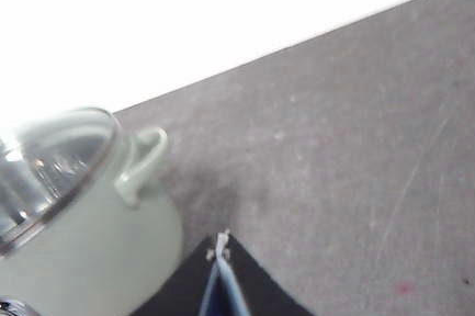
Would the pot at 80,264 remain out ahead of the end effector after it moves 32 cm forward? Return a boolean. False
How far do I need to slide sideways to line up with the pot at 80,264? 9.1 cm left
